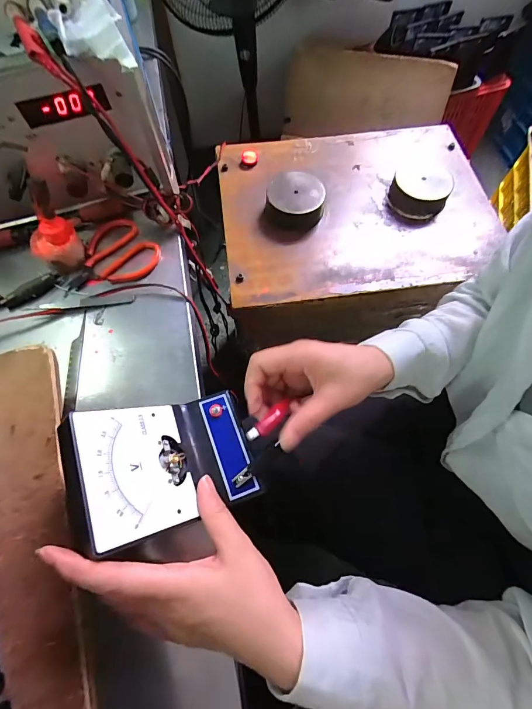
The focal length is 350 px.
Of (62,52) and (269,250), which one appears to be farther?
(269,250)

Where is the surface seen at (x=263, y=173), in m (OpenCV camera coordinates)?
(-0.005, -0.326, 0.625)

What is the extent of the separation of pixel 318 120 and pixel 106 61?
992mm

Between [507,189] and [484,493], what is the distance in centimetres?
120.5

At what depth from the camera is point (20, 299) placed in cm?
38.2

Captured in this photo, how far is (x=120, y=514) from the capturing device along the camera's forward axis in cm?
22.5

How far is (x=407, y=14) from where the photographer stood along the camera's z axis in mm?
1183

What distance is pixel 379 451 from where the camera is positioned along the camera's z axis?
0.463 metres

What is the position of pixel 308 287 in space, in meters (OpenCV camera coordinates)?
(0.065, -0.102, 0.523)

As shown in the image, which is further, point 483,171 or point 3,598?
point 483,171

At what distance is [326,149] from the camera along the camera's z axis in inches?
25.99

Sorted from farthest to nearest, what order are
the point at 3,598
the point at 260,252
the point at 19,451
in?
the point at 260,252
the point at 19,451
the point at 3,598

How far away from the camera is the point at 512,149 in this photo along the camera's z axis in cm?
150.6

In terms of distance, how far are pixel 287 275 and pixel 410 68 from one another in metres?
0.980

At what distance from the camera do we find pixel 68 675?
0.249 meters

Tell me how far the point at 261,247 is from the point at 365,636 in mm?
489

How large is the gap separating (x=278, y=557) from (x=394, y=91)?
130.7cm

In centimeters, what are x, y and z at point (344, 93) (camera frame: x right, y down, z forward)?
(24.0, -79.8, 105.8)

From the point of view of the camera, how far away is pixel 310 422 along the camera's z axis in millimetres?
283

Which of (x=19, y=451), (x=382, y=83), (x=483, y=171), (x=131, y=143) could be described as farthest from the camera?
(x=483, y=171)

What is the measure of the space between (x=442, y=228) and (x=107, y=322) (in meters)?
0.541

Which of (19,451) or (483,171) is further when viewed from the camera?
(483,171)

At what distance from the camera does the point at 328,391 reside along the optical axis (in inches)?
11.32
